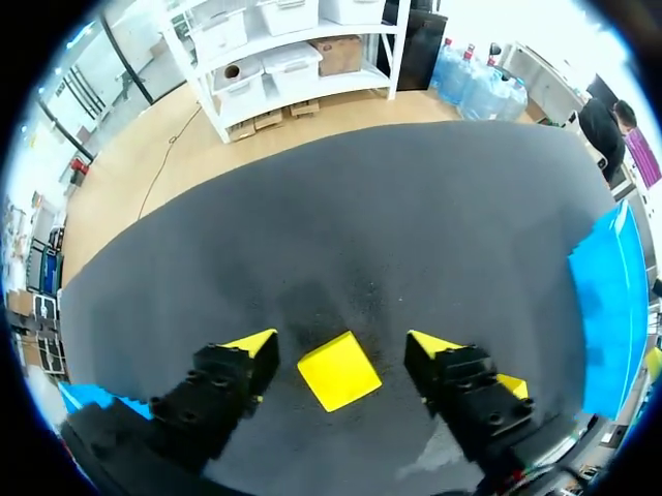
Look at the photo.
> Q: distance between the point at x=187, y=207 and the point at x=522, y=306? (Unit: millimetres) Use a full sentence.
The point at x=187, y=207 and the point at x=522, y=306 sit about 283 millimetres from each other.
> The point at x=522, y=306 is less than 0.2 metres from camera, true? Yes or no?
yes
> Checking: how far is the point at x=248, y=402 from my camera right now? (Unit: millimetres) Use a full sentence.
Along the camera's viewing axis, the point at x=248, y=402 is 62 millimetres out.
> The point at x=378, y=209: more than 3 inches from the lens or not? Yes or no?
yes
